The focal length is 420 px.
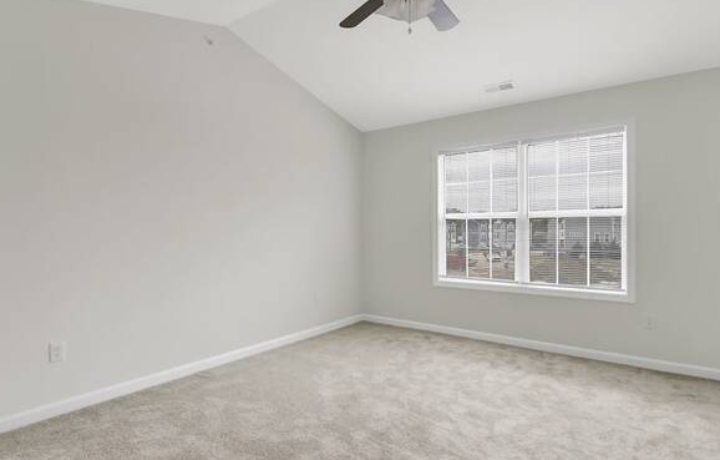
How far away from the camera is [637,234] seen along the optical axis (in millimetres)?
3602

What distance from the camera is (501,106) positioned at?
14.2 feet

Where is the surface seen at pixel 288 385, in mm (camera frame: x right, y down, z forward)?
(-548, 1190, 3201)

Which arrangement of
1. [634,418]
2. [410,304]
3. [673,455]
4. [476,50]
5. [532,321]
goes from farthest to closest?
[410,304] > [532,321] > [476,50] > [634,418] > [673,455]

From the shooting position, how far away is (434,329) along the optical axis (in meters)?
4.79

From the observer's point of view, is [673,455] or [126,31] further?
[126,31]

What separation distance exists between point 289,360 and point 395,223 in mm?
2114

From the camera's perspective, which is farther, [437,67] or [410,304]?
[410,304]

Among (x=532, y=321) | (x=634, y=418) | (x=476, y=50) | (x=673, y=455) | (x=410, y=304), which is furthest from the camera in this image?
(x=410, y=304)

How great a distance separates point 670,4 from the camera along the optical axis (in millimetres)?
2764

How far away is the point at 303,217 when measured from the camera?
4.54 meters

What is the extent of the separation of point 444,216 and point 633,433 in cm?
281

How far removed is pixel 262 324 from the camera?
408 cm

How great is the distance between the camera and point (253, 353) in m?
3.97

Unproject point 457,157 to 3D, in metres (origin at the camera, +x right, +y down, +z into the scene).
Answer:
(1.10, -0.81, 4.75)

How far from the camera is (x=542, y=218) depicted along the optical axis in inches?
164

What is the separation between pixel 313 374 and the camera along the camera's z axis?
345cm

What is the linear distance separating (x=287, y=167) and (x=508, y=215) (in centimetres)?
234

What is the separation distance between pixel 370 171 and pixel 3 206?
3674mm

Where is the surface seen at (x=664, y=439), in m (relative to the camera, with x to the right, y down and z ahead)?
(1.71, 1.18, 2.37)

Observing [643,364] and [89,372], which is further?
[643,364]

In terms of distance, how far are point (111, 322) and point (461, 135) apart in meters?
3.72

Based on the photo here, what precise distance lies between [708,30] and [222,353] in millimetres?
4463
